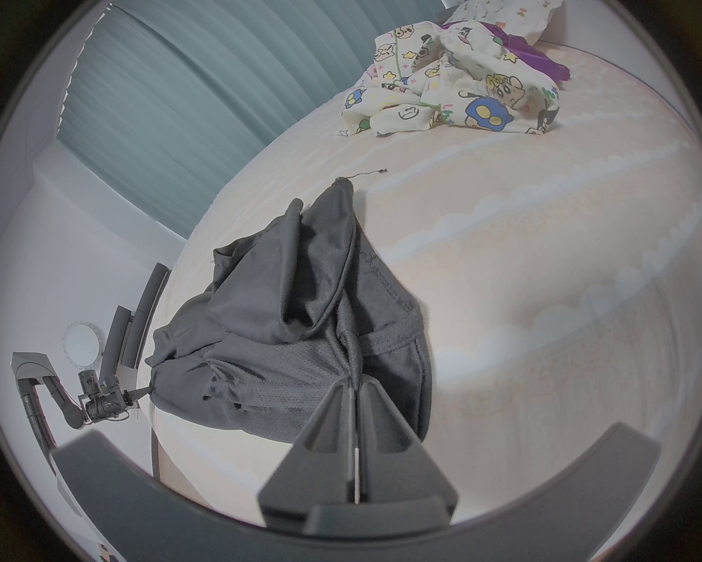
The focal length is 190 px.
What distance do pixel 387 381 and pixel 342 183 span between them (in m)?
0.153

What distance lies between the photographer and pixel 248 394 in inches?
4.54

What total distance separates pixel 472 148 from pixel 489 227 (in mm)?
92

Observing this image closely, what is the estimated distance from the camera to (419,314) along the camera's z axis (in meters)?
0.092

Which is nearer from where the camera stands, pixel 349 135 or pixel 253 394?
pixel 253 394

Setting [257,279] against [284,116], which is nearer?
[257,279]

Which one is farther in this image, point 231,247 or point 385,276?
point 231,247

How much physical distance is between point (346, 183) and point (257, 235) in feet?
0.414

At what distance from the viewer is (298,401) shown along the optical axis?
0.107m

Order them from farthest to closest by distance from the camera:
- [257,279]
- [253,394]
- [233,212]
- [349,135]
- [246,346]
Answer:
[233,212] > [349,135] > [257,279] > [246,346] > [253,394]

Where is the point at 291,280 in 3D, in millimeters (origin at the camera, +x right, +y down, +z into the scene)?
(-40, 0, 125)

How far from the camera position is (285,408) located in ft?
0.352

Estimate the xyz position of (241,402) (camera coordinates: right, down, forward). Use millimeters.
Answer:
(-82, 91, 116)

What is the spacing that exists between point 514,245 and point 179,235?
3103 millimetres

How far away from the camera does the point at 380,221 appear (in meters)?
0.143

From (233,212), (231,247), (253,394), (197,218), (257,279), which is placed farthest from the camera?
(197,218)

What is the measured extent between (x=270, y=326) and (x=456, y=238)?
0.134m

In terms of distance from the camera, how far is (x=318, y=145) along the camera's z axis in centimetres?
33.7

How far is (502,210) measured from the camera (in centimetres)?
9.3

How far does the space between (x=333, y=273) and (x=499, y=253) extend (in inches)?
3.86

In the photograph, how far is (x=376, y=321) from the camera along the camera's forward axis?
104mm

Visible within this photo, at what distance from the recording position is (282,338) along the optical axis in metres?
0.114

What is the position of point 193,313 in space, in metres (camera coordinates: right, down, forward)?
(-0.246, 0.050, 0.242)
